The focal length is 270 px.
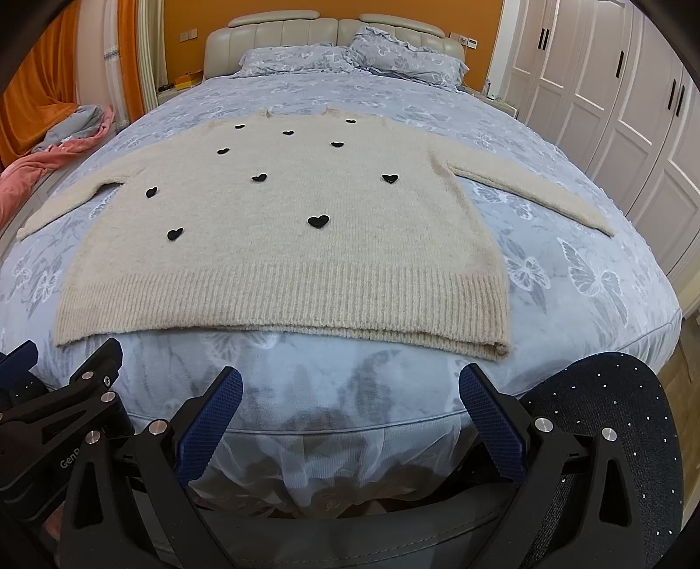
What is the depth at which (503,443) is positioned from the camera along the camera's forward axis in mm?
67

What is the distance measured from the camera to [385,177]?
313 millimetres

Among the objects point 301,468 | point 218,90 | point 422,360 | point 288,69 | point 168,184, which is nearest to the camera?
point 301,468

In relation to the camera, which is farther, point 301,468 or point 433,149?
point 433,149

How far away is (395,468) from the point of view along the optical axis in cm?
16.0

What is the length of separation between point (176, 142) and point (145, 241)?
322 mm

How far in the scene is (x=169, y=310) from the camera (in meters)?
0.182

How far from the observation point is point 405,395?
0.579ft

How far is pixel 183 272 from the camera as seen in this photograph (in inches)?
8.10

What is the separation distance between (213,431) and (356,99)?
2.855 feet

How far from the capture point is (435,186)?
31.3cm

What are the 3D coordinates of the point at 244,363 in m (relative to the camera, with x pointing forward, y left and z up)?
(0.177, 0.076, -0.049)

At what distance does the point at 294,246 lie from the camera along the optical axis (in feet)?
0.761

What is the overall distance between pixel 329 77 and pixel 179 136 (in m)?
0.946

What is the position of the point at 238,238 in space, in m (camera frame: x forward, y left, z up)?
(0.234, 0.106, 0.052)

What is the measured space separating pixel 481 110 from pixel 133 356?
4.505 feet

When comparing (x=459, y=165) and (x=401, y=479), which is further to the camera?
(x=459, y=165)

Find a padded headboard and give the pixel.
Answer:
(285, 26)
